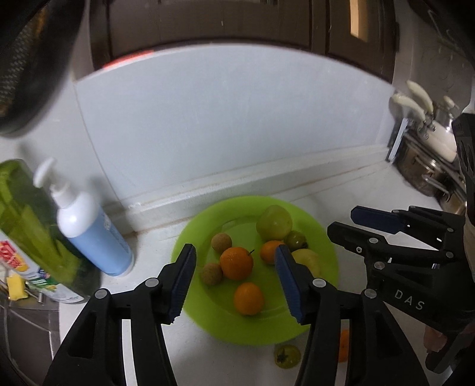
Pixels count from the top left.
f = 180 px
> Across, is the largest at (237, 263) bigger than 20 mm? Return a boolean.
true
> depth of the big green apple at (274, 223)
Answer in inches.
9.0 in
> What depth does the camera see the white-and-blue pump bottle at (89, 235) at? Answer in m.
0.145 m
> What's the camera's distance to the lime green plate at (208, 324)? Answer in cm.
16.3 cm
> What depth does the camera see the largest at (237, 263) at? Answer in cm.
19.6 cm
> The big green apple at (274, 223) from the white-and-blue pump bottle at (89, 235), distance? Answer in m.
0.220 m
